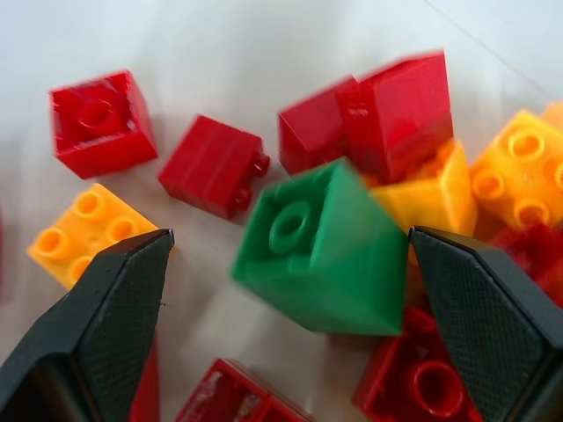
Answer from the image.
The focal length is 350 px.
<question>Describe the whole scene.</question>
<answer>Plastic toy building blocks in red, yellow-orange and green are scattered over a pale, smooth surface. Two dark gripper fingers reach in from the lower left and right, with the green block between them. Some blocks are piled together on the right, while others lie apart on the left.</answer>
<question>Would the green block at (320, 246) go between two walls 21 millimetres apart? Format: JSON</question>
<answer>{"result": false}</answer>
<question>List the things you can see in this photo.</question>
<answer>Several red blocks, some yellow-orange blocks, a green block and two dark gripper fingers are in view.</answer>
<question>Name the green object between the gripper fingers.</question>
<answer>It is a green plastic toy building block with a sloped side.</answer>
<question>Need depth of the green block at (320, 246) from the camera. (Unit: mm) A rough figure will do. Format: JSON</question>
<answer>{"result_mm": 78}</answer>
